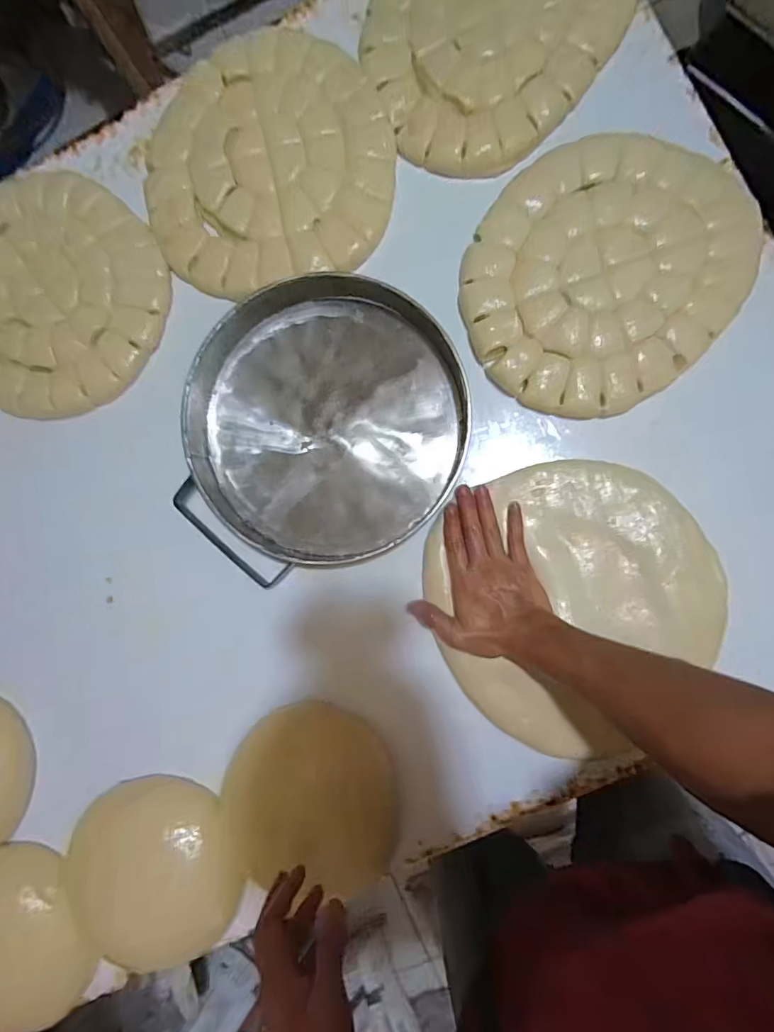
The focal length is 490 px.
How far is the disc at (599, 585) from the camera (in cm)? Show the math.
Edges: (422, 595), (728, 595)
Actual size ≈ 33.8 cm
Size in the image = 728 - 422 = 306 px
Distance = focal length × actual size / size in the image = 490 × 33.8 / 306 = 54.1 cm
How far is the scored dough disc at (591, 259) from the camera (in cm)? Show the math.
Edges: (459, 273), (758, 273)
Actual size ≈ 33.5 cm
Size in the image = 758 - 459 = 299 px
Distance = focal length × actual size / size in the image = 490 × 33.5 / 299 = 54.9 cm
